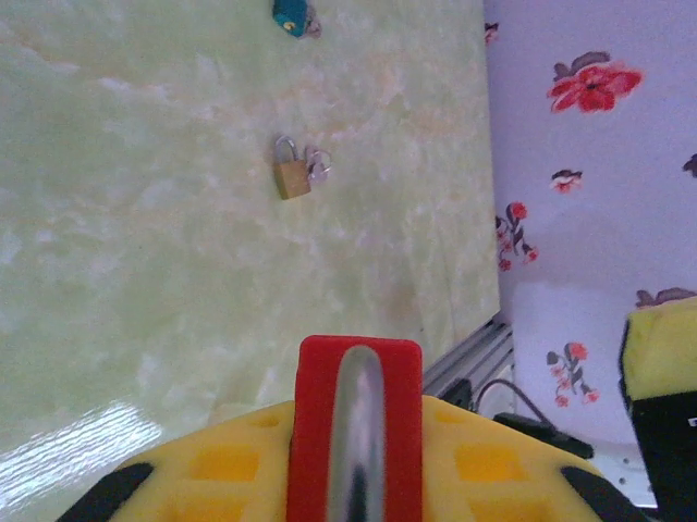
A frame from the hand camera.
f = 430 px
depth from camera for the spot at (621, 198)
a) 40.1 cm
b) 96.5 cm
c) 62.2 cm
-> c) 62.2 cm
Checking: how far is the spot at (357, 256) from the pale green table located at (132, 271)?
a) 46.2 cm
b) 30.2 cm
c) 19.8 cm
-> c) 19.8 cm
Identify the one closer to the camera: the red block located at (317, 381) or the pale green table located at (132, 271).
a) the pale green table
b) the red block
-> b) the red block
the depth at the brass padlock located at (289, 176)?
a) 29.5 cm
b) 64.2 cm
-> a) 29.5 cm
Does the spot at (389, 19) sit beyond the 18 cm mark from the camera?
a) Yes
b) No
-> a) Yes
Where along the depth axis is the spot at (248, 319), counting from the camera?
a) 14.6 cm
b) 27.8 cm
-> b) 27.8 cm
